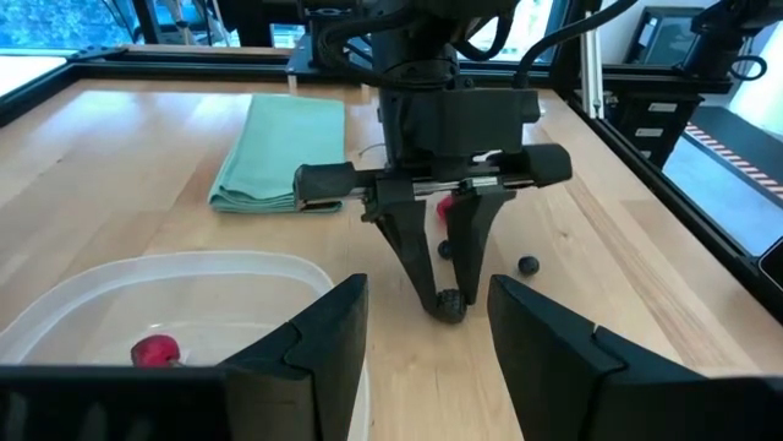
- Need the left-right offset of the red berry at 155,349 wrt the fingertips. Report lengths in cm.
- Left: 14.0 centimeters.
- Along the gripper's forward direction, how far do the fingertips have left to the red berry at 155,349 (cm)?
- 8.1 centimeters.
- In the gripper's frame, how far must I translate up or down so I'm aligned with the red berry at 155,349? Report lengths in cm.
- Down: 8.1 centimeters.
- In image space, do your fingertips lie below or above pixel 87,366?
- Above.
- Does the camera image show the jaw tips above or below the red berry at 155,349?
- Above.
